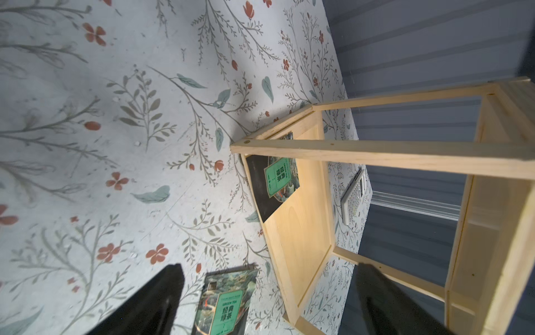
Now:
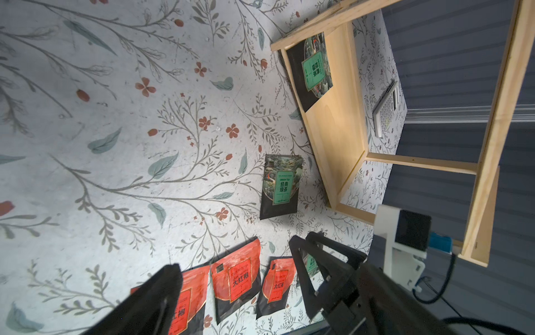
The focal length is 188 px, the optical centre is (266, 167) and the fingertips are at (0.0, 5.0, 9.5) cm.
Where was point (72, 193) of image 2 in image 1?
out of view
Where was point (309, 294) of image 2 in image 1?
out of view
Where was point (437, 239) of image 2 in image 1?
out of view
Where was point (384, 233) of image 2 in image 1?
out of view
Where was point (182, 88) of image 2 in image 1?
[76, 210]
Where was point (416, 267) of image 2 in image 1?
out of view
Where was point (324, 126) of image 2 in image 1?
[286, 229]
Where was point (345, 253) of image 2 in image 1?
out of view
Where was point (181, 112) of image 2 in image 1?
[64, 245]
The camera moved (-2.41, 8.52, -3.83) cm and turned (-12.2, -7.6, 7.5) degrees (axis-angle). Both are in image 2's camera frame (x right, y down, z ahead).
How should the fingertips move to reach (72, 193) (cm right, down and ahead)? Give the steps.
Same point in image 1: out of view, so can't triangulate
Estimated depth ≈ 14.2 cm
Right of the camera ≈ -14.8 cm
Down from the camera ≈ 1.9 cm
Offset = (right, down, depth) - fingertips = (-14.8, 1.9, 14.2) - (0.0, 5.0, 9.5) = (-14.8, -3.1, 4.7) cm
Would the fingertips close on that exact spot? no
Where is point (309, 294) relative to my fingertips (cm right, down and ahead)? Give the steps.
Same point in image 1: out of view, so can't triangulate
Estimated depth ≈ 20.7 cm
Right of the camera ≈ 4.7 cm
Down from the camera ≈ 13.1 cm
Offset = (right, down, depth) - fingertips = (4.7, 13.1, 20.7) - (0.0, 5.0, 9.5) = (4.7, 8.1, 11.2) cm
Would the fingertips close on that exact spot? no
